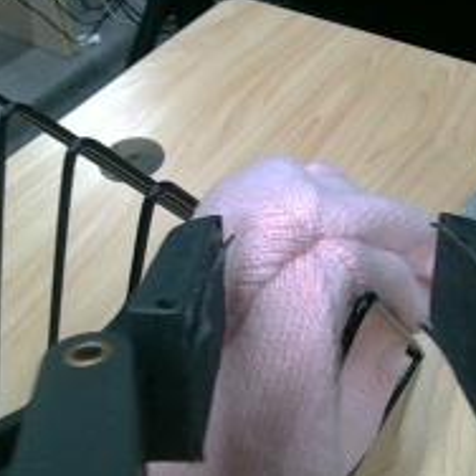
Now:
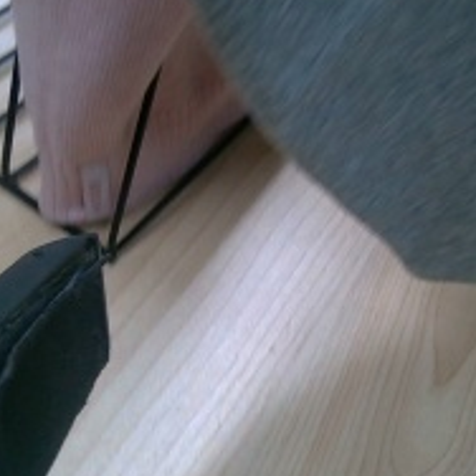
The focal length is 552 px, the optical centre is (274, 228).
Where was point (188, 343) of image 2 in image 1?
out of view
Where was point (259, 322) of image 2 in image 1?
out of view
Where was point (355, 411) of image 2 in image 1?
out of view
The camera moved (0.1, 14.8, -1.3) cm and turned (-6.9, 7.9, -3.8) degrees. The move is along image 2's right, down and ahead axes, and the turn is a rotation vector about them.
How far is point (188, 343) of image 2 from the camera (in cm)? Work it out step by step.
In image 1: out of view, so can't triangulate
Depth ≈ 22.1 cm
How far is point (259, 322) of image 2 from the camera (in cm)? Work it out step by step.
In image 1: out of view, so can't triangulate
Depth ≈ 22.9 cm
